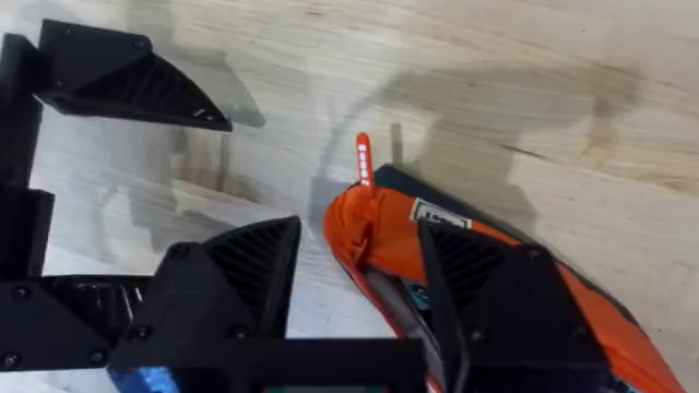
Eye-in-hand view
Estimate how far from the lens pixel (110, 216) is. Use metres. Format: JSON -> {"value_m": 0.337}
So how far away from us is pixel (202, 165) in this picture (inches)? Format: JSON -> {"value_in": 12.4}
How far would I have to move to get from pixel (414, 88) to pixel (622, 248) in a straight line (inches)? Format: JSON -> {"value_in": 7.0}
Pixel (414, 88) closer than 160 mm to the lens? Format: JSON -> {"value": false}
